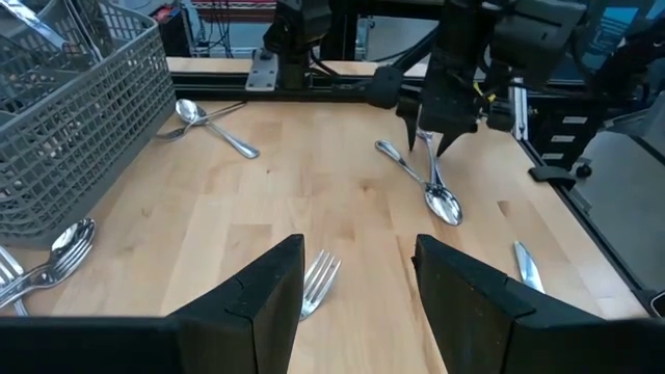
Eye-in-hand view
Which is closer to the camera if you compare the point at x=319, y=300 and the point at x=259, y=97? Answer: the point at x=319, y=300
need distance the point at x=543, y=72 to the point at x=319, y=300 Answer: ~0.310 m
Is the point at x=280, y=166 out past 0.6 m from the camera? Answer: no
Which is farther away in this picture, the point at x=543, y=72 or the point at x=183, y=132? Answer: the point at x=183, y=132
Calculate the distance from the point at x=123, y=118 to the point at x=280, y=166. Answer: ~0.206 m
